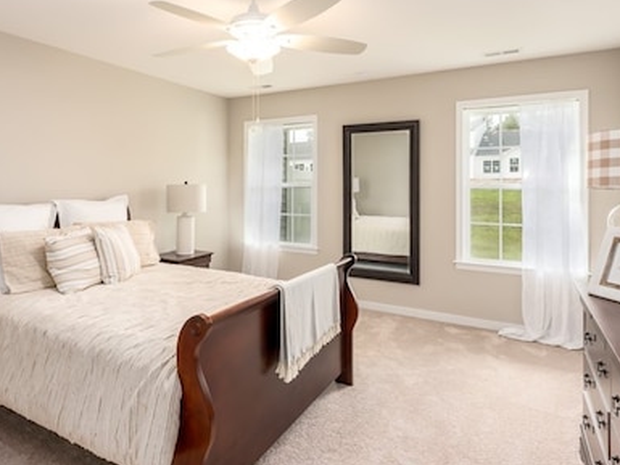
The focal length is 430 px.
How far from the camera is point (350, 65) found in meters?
4.13

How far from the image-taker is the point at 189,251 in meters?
4.46

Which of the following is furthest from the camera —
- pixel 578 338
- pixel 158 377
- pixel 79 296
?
pixel 578 338

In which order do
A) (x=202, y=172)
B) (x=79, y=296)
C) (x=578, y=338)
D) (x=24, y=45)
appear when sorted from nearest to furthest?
(x=79, y=296) < (x=24, y=45) < (x=578, y=338) < (x=202, y=172)

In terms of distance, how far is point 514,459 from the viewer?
2.48 m

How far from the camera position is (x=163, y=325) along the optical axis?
2.06 m

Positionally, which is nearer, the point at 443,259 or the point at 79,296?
the point at 79,296

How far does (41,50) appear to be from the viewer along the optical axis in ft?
10.3

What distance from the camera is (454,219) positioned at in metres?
4.57

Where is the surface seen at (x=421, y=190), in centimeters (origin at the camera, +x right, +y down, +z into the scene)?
(111, -45, 467)

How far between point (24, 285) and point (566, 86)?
15.0 feet

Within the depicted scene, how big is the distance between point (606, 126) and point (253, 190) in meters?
3.54

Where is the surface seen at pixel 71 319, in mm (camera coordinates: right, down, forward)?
(-1210, 438, 2090)

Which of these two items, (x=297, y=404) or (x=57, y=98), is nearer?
(x=297, y=404)

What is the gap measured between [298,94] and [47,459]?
4.30 meters

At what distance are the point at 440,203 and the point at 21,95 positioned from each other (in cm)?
395

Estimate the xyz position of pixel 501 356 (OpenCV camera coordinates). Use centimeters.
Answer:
(151, 98, 386)

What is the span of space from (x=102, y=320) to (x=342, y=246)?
3.33 metres

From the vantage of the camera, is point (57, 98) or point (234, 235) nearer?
point (57, 98)

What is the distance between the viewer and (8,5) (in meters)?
2.44

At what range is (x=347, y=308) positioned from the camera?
3.17 m

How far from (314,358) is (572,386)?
1.87 m

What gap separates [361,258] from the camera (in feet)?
16.6
